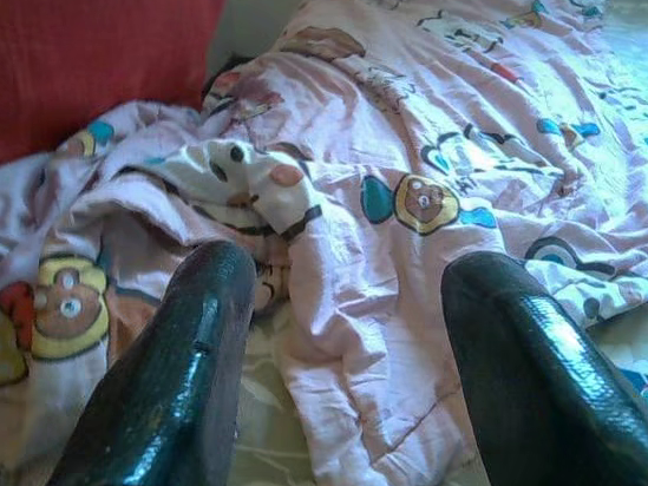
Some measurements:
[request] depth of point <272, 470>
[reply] About 374 mm.
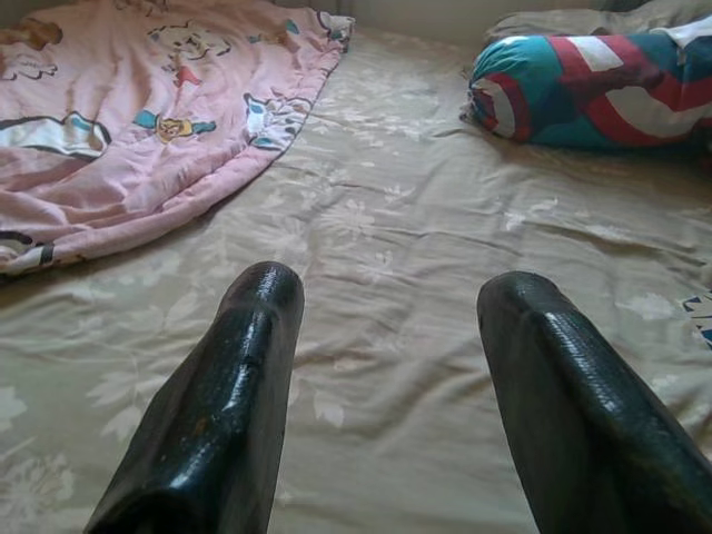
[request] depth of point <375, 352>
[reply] About 474 mm.
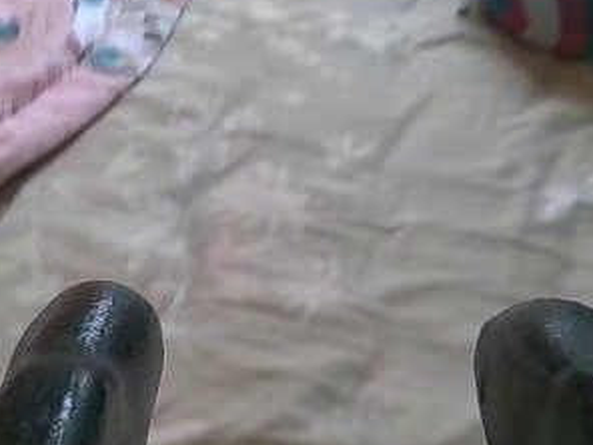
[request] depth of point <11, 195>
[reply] About 590 mm.
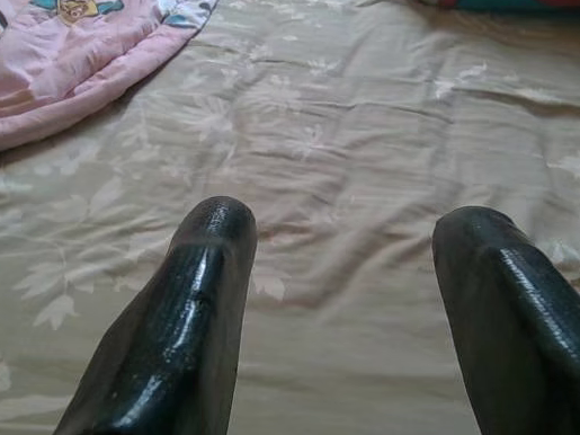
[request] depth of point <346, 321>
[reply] About 403 mm.
